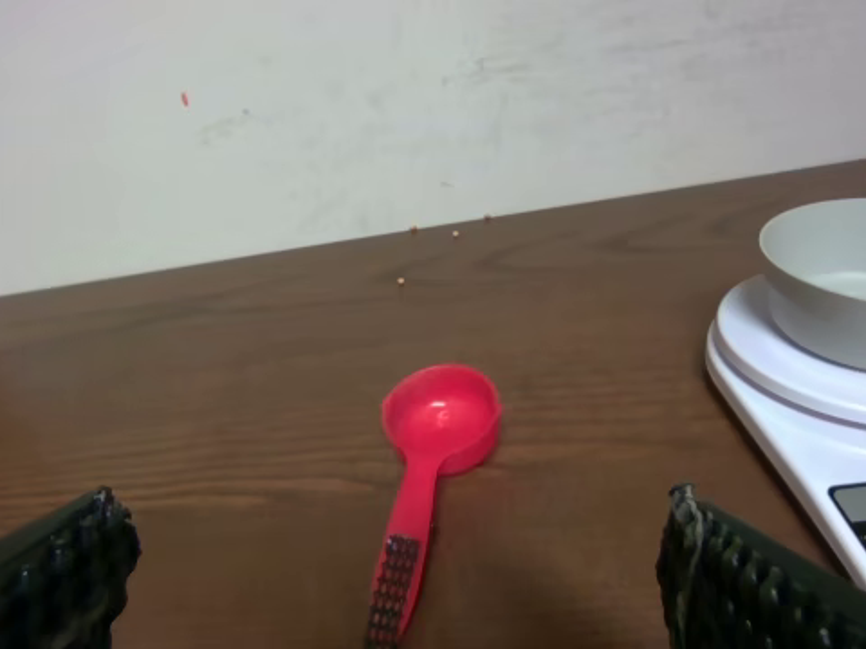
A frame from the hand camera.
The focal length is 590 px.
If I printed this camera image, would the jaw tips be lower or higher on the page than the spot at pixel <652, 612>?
higher

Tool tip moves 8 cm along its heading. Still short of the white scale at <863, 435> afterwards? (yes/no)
yes

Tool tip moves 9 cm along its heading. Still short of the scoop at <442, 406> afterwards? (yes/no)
yes

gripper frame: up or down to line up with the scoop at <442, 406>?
down

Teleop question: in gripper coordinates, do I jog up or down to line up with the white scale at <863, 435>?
down

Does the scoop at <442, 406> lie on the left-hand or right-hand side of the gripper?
right

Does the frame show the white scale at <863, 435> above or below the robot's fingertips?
above

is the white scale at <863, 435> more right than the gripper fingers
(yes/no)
yes

